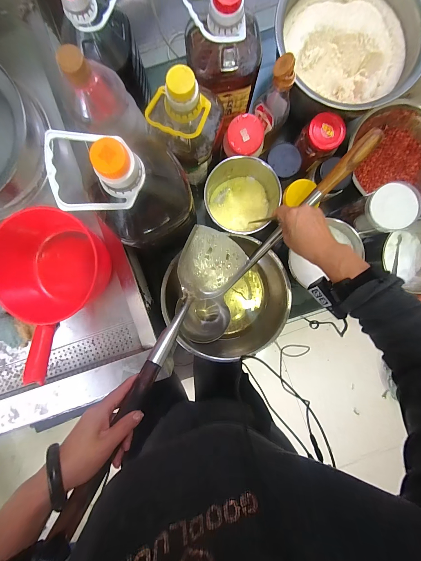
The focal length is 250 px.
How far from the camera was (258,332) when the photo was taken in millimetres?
601

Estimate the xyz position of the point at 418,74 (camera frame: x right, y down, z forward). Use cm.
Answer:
(38.8, -38.4, 45.7)

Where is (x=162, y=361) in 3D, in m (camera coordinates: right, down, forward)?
(-0.078, 0.131, 0.393)

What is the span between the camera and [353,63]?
0.533 m

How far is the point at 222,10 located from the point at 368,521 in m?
0.580

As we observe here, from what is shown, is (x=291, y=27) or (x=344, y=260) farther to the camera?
(x=291, y=27)

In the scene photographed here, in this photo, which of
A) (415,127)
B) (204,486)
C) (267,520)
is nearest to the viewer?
(267,520)

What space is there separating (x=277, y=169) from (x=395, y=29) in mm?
368

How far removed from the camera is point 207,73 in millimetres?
420

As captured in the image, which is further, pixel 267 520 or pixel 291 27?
pixel 291 27

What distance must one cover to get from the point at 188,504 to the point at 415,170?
2.579 feet

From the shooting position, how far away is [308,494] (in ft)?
0.646

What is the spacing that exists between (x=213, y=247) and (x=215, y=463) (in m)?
0.347

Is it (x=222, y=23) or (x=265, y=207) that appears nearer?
(x=222, y=23)

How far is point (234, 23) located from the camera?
35.8 cm

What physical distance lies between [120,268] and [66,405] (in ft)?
1.004

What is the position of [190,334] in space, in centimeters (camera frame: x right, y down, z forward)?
(-4.6, 12.4, 56.2)

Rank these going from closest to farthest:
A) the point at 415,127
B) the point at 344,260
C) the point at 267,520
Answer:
1. the point at 267,520
2. the point at 344,260
3. the point at 415,127

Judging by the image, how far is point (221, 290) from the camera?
487 mm

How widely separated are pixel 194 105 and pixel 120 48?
0.179 meters

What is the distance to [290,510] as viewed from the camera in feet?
0.625

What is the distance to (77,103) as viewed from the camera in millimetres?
354

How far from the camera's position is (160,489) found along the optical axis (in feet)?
0.758
